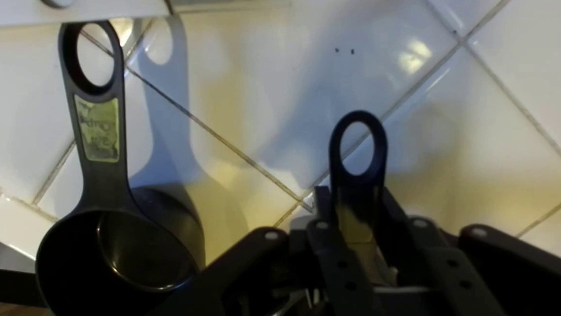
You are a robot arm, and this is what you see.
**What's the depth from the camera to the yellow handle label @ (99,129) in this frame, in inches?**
Approx. 5.3in.

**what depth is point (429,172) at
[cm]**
Approx. 17.9cm.

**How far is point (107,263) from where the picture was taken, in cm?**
Approx. 20.6cm.

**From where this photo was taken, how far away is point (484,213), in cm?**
Approx. 18.9cm.

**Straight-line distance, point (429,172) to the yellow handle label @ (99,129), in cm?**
Approx. 15.1cm.

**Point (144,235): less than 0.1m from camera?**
No.

